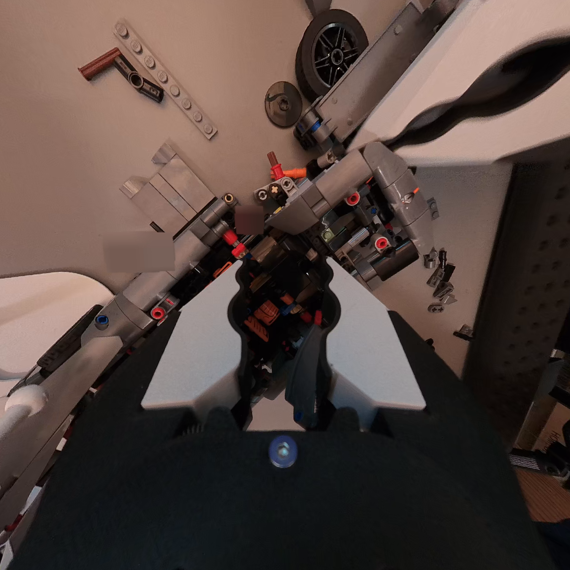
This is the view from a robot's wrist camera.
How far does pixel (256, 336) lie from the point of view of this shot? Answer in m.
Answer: 0.17
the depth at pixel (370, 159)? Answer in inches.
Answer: 4
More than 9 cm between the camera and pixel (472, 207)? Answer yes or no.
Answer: Yes.
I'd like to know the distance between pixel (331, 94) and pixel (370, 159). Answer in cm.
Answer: 5
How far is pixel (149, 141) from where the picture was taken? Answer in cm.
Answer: 14
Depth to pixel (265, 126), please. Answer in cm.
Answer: 15
